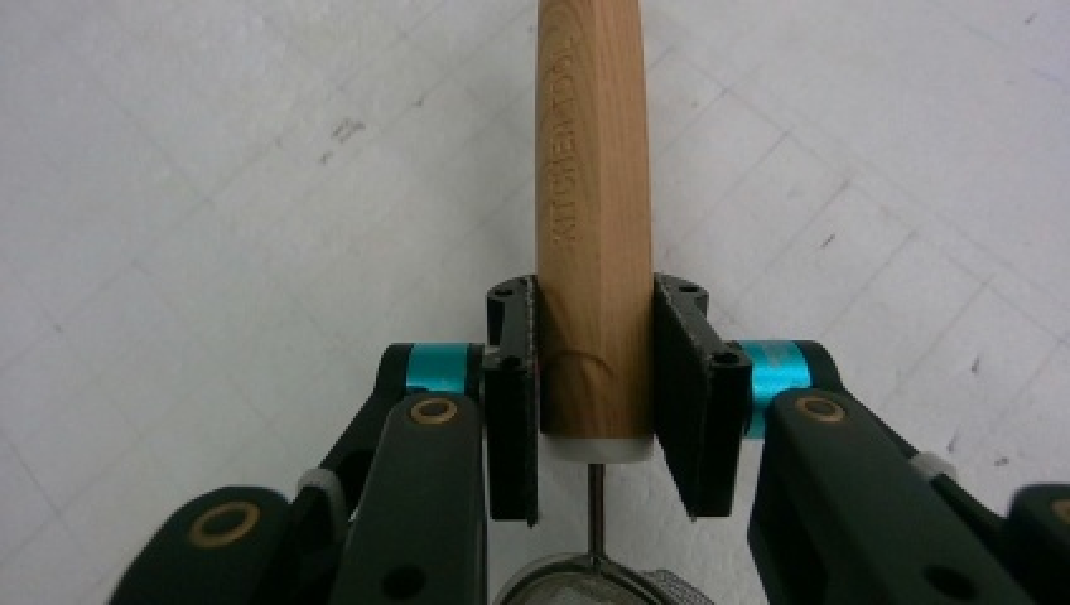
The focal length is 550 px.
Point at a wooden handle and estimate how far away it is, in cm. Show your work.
Pixel: (591, 182)
Edge pixels: (539, 220), (650, 218)
Span in the image = sqrt((650 - 539)**2 + (220 - 218)**2) = 111 px
Physical span ~ 2.0 cm
Depth = focal length * physical span / span in the image = 550 * 2.0 / 111 = 9.9 cm
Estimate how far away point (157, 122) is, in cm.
15.2
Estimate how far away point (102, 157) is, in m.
0.150
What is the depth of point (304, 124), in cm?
15.0
